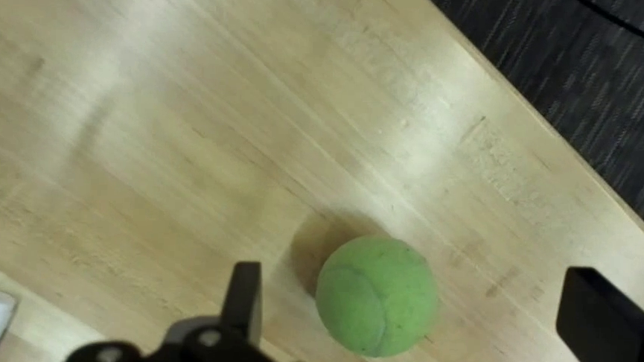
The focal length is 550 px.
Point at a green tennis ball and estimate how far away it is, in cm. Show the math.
Position in the image: (377, 302)
Edges: (316, 296), (436, 296)
Size in the image = 436 - 316 = 120 px
Actual size: about 6.1 cm
Distance = focal length * actual size / size in the image = 550 * 6.1 / 120 = 28.0 cm
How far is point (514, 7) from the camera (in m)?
1.318
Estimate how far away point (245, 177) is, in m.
0.298
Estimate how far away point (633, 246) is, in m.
0.352
